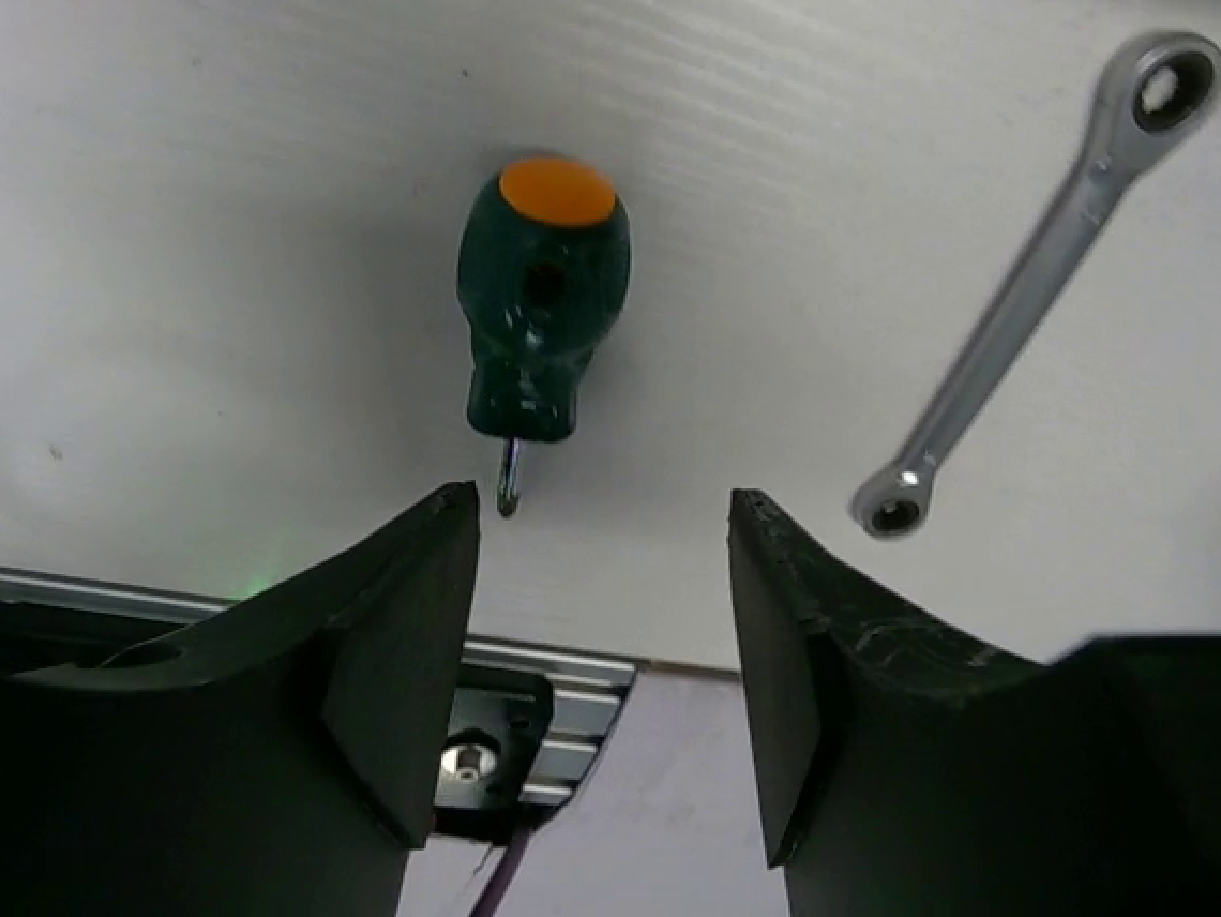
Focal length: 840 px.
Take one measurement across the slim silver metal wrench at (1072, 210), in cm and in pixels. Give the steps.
Actual span ≈ 13.6 cm
Endpoints: (856, 519), (1196, 35)
Span in pixels = √((1196 − 856)² + (519 − 35)²) = 591 px
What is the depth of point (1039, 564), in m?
0.260
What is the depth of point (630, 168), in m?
0.177
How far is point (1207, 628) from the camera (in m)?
0.275
